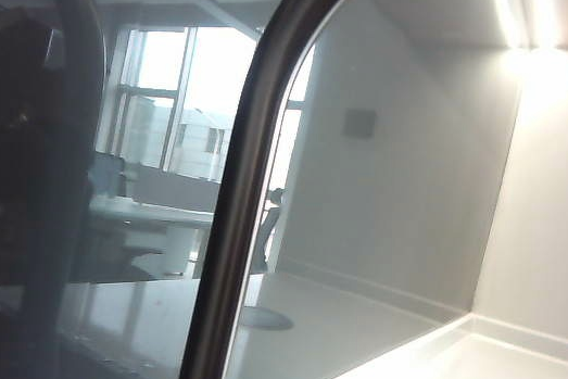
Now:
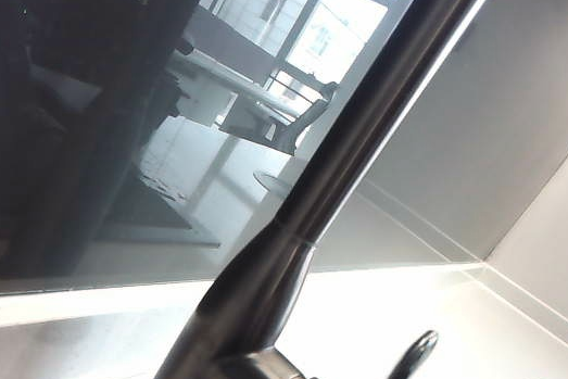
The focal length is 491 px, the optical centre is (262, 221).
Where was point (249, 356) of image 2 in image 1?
out of view
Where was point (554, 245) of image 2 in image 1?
[525, 276]
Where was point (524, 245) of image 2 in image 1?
[499, 285]
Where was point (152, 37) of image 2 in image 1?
[48, 276]
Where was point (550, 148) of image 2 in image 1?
[477, 194]
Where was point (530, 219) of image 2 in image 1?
[494, 259]
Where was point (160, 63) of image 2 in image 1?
[62, 292]
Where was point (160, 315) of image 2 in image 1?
out of view
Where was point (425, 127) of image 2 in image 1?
[339, 230]
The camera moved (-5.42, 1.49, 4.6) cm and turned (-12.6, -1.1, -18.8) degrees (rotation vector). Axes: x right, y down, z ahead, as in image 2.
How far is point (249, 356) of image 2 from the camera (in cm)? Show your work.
In image 1: out of view, so can't triangulate
Depth by eye ~ 21.9 cm
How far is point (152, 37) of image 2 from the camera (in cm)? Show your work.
In image 1: (48, 276)
Lens distortion: small
With the camera's turn undone = (48, 276) rotated by (12.6, 1.1, 18.8) degrees = (67, 98)
Parallax in x = 67 - 152 = -85 px
Pixels from centre = 67 - 262 = -195 px
Depth = (focal length * move right - pixels from centre * move ahead) / parallax = (491 * (-5.42) - (-195) * 4.6) / (-85) = (-2661.22 - (-897)) / (-85) = -1764.22 / (-85) = 20.8 cm
